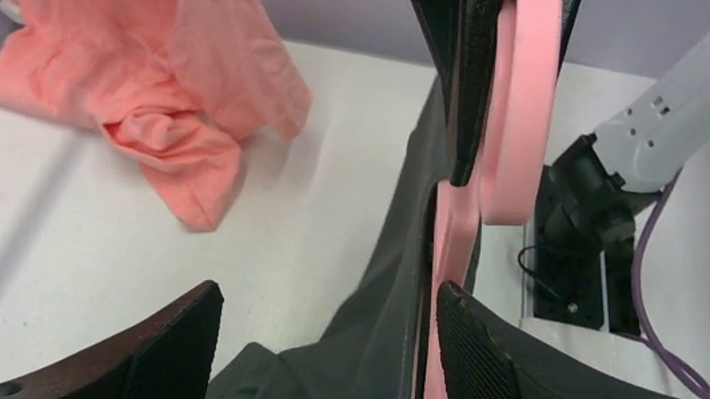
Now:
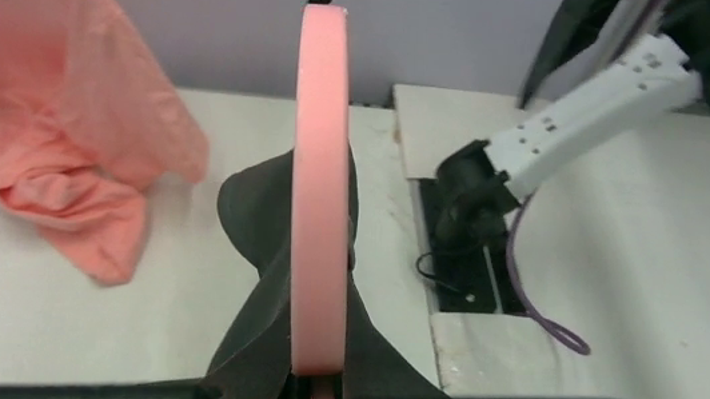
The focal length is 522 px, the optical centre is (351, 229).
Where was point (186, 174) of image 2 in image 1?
[282, 128]
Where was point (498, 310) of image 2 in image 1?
[604, 327]
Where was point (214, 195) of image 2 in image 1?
[309, 153]
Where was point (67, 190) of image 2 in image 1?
[168, 131]
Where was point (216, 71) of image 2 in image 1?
[336, 25]
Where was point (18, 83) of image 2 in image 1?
[142, 22]
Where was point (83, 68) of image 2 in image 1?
[192, 8]
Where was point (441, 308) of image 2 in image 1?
[535, 314]
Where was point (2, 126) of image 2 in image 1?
[123, 63]
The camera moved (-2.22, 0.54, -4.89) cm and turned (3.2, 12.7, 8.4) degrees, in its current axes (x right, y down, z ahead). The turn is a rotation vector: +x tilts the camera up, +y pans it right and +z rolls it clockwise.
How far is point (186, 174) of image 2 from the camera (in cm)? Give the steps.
In image 1: (282, 128)
Lens distortion: small
Without the rotation = (282, 128) rotated by (-3.2, -12.7, -8.4) degrees = (147, 173)
Shift in x = 147 - 186 = -39 px
Pixels from centre = 147 - 351 = -204 px
Depth = (focal length * move right - pixels from centre * move ahead) / shift = (522 * (-2.22) - (-204) * (-4.89)) / (-39) = (-1158.84 - 997.56) / (-39) = -2156.4 / (-39) = 55.3 cm
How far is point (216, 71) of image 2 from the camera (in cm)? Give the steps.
In image 1: (336, 25)
Lens distortion: small
Without the rotation = (336, 25) rotated by (-3.2, -12.7, -8.4) degrees = (191, 64)
Shift in x = 191 - 216 = -25 px
Pixels from centre = 191 - 351 = -160 px
Depth = (focal length * move right - pixels from centre * move ahead) / shift = (522 * (-2.22) - (-160) * (-4.89)) / (-25) = (-1158.84 - 782.4) / (-25) = -1941.24 / (-25) = 77.6 cm
